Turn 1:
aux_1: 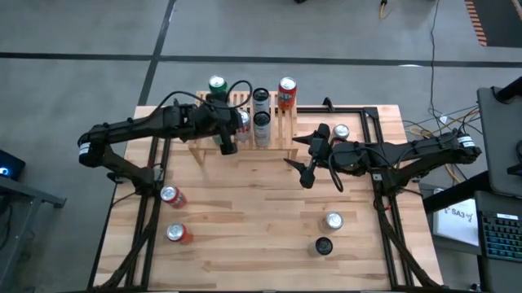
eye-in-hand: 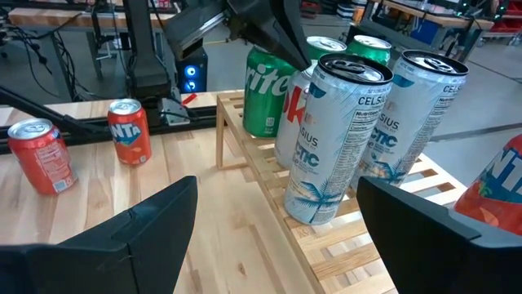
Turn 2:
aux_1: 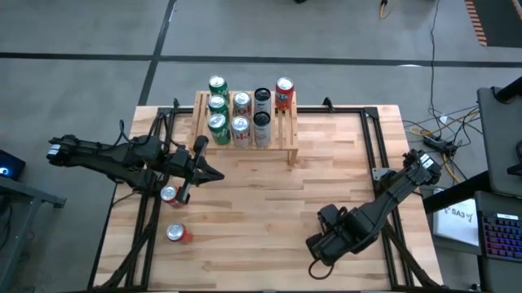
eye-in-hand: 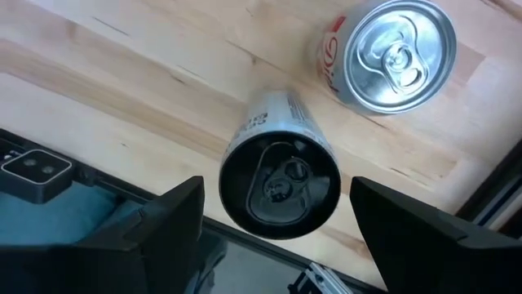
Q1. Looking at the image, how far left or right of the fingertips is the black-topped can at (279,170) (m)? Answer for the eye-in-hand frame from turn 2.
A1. Left: 0.002 m

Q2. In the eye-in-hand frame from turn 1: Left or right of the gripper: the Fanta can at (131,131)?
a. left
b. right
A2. a

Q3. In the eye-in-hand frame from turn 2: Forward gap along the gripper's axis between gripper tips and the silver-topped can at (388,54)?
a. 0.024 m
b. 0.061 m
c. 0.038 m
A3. c

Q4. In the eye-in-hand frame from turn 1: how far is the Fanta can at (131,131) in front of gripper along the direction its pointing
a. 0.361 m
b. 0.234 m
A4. a

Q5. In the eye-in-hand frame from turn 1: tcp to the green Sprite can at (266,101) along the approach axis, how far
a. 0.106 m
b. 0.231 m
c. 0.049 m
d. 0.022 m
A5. b

